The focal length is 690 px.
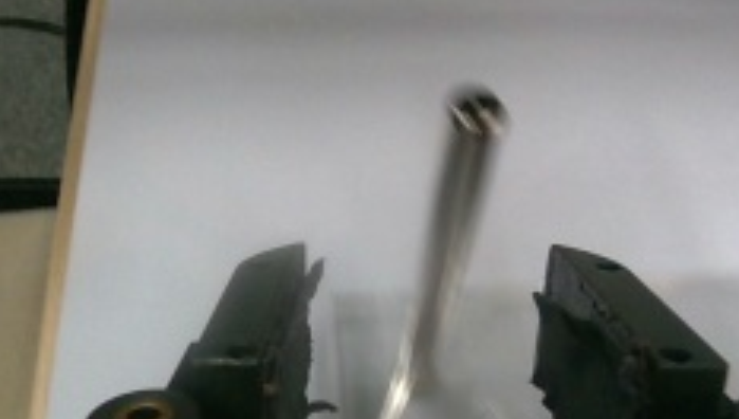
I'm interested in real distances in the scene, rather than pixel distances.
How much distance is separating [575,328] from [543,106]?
94mm

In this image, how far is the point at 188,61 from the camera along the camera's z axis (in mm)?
173

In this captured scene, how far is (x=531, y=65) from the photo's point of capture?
0.178 m

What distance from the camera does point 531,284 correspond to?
0.137 metres

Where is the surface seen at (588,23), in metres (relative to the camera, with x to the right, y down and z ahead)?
(0.058, -0.049, 0.188)

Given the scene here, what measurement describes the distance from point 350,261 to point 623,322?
73mm

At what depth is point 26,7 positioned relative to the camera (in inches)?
43.35

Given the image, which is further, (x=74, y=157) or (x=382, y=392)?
(x=74, y=157)

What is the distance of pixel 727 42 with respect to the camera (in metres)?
0.187

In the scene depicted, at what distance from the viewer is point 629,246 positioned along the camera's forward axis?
0.486ft

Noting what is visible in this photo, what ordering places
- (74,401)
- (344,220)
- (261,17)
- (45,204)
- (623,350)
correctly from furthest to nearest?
(45,204), (261,17), (344,220), (74,401), (623,350)

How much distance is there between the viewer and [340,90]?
17.0 centimetres

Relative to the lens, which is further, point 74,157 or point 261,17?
point 261,17

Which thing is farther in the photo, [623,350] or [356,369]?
[356,369]

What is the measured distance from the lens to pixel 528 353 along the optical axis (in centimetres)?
13.1

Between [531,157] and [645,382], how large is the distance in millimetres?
96

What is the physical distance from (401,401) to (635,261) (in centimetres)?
6.0

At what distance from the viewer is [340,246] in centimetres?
14.4

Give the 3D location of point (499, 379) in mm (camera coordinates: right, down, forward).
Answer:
(25, 32, 129)

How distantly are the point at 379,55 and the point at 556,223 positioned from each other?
0.204 feet

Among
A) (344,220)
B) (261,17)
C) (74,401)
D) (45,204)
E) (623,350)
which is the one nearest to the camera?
(623,350)

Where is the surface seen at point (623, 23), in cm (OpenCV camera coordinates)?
(6.7, -4.9, 18.9)

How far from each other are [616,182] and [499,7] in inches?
2.39
